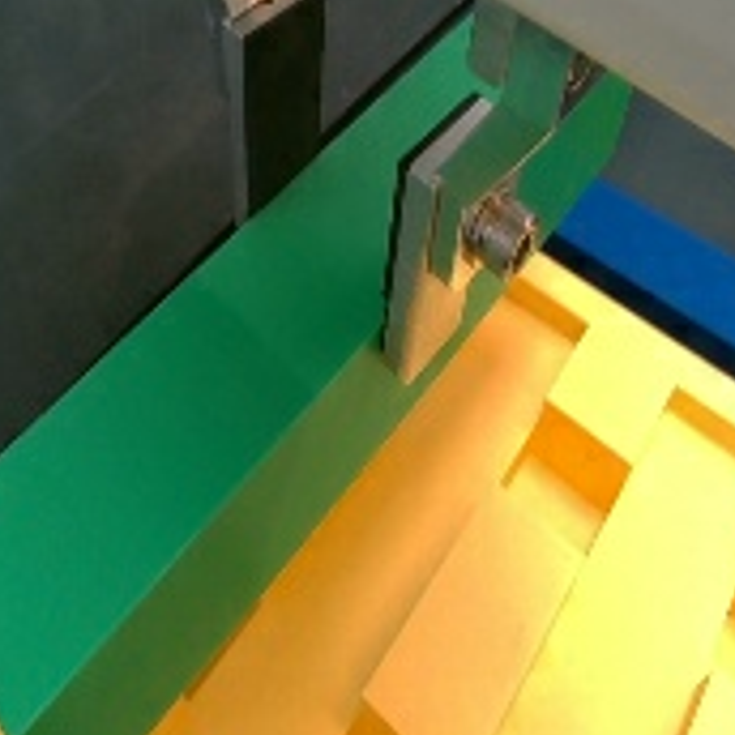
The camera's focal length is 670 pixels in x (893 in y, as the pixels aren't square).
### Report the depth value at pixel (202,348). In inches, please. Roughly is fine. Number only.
5

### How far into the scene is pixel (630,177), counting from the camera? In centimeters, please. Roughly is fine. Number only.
38

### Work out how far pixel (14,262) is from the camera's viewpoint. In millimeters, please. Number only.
277

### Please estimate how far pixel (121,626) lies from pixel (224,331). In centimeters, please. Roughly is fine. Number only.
5

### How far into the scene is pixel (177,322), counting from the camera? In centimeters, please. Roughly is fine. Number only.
13

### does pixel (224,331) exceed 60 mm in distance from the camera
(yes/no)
Yes.

